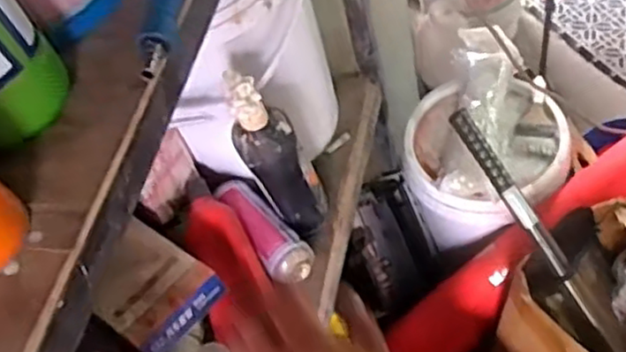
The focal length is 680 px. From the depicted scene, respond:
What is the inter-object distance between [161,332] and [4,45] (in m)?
0.43

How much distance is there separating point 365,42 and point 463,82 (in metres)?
0.29

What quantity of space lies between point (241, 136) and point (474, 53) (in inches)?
25.44

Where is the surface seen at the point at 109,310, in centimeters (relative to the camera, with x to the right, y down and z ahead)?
(-22.5, 15.5, 80.2)

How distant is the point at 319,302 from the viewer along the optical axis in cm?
88.8

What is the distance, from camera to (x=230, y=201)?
36.69 inches

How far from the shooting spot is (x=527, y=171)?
1.15 m

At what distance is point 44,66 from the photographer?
453 millimetres

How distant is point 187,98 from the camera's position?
0.80m

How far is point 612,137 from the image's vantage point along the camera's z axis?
1.29 m

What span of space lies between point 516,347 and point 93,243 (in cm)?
78.0

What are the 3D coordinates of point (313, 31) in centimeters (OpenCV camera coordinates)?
(0.6, -19.2, 95.1)

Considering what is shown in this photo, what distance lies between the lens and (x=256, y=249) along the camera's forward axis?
0.88 metres

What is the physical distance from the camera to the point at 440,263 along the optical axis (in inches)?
53.31

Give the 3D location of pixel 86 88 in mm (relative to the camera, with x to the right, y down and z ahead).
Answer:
(-143, -54, 473)

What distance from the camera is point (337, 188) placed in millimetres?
995

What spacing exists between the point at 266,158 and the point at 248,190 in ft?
0.51
